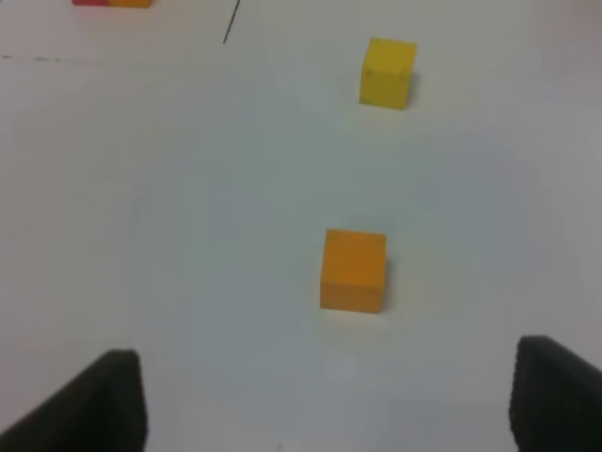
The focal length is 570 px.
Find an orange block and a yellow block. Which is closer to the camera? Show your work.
Orange block: pixel (352, 280), depth ≈ 35.3 cm
Yellow block: pixel (389, 58), depth ≈ 47.6 cm
Comparison: 35.3 < 47.6
Closer to the camera: orange block
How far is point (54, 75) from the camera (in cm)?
52.5
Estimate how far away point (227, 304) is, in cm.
39.0
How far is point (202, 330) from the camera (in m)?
0.378
